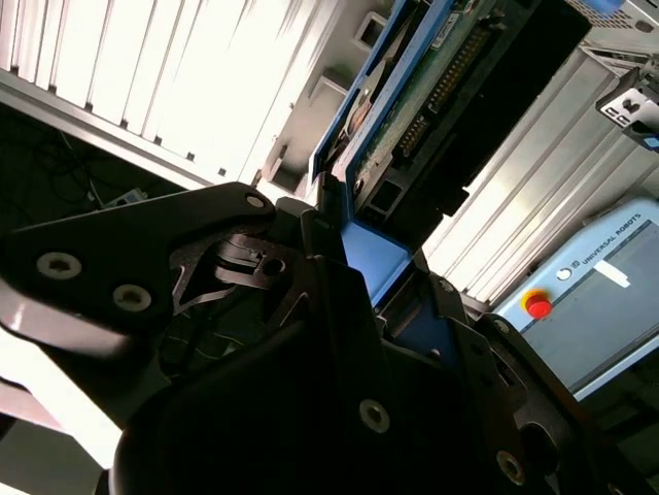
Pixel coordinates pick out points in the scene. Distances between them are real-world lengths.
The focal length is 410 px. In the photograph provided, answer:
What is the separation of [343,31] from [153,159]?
0.852 ft

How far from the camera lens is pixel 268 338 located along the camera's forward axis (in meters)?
0.08

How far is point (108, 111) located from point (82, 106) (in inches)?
1.09

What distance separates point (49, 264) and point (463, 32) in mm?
113

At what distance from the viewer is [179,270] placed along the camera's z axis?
0.09m

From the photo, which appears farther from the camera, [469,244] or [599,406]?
[599,406]

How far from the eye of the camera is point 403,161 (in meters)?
0.13

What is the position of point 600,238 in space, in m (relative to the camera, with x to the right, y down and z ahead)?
(0.324, -0.008, 0.478)

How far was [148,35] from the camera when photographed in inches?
16.21

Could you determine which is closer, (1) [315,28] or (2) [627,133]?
(2) [627,133]

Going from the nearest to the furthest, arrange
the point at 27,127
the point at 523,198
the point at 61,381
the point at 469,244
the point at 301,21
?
the point at 61,381, the point at 301,21, the point at 523,198, the point at 469,244, the point at 27,127

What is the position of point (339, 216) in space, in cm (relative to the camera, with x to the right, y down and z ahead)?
(0.4, -1.0, 13.7)

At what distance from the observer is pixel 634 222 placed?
18.39 inches

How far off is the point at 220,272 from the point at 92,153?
1476 mm

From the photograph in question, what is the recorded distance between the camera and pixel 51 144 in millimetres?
1320

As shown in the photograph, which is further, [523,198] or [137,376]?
[523,198]

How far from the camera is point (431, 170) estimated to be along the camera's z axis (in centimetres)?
12.4

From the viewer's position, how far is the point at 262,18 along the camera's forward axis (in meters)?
0.40

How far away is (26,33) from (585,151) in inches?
24.29

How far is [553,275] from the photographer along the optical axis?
506 mm

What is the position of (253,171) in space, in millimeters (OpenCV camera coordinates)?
(-88, -88, 485)

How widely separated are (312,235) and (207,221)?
2.9cm

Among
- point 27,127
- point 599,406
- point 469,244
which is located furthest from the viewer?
point 599,406
